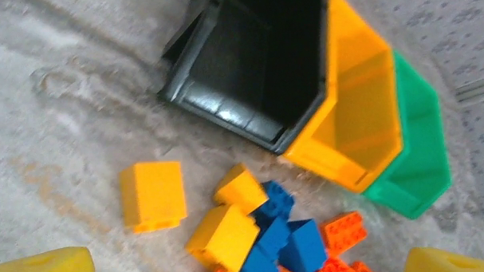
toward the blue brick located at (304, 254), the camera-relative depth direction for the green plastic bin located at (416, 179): closer
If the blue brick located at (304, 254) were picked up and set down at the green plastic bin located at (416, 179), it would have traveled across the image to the right.
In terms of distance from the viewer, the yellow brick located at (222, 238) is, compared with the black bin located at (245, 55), closer.
